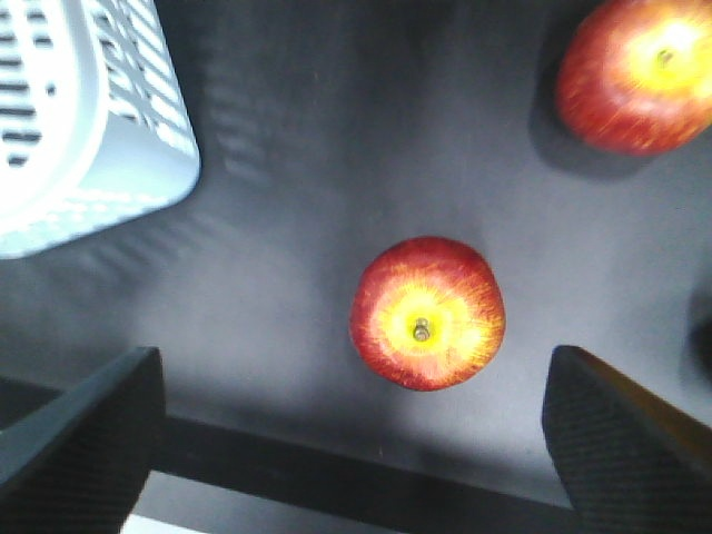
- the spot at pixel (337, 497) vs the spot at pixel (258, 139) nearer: the spot at pixel (337, 497)
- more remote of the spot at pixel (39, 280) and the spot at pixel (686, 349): the spot at pixel (39, 280)
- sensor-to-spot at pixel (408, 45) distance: 33 centimetres
